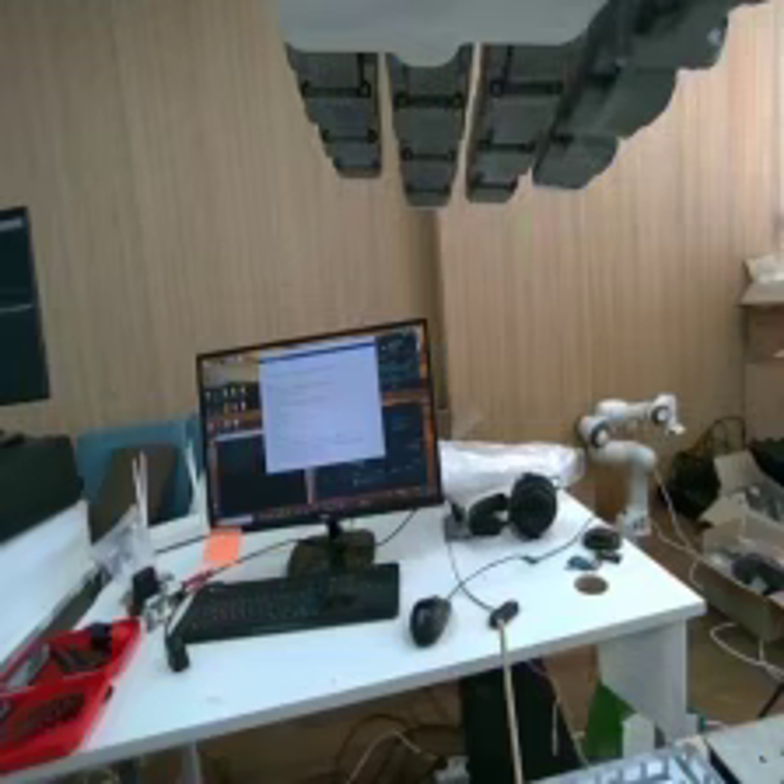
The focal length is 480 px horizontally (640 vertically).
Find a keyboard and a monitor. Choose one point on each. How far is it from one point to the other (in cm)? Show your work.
Keyboard: at (218, 610), depth ≈ 94.1 cm
Monitor: at (341, 425), depth ≈ 107.9 cm
Gap across the image ≈ 35.1 cm
Depth gap = 107.9 - 94.1 = 13.8 cm
Distance = √(gap across the image² + depth gap²) = √(35.1² + 13.8²) = 37.7 cm
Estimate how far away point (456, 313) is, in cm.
258.0
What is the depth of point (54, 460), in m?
1.17
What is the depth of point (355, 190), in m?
2.67
